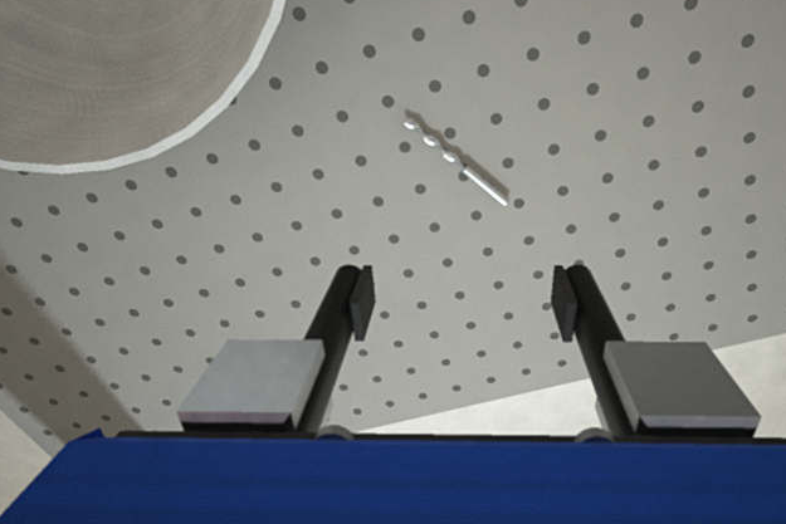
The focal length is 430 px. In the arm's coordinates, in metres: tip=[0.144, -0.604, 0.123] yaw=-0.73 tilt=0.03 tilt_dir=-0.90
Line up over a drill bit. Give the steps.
Drill bit: at (457, 161)
Going straight down, the gripper lands at: (455, 163)
Gap right in the picture ≈ 0.000 m
Gap up in the picture ≈ 0.001 m
Picture right, in the arm's axes = (cos(yaw), sin(yaw)) = (cos(-0.73), sin(-0.73)) = (0.745, -0.667)
Picture up, in the arm's axes = (-sin(yaw), cos(yaw)) = (0.667, 0.745)
Move = gap right · picture right + gap up · picture up = 0.000 · (0.745, -0.667) + 0.001 · (0.667, 0.745) = (0.001, 0.001) m
Target = tip + move = (0.144, -0.604) + (0.001, 0.001) = (0.145, -0.603) m
Distance to move = √(0.001² + 0.001²) = 0.001 m
Lined up to begin with (within 0.02 m)? 0.001 < 0.02, so yes
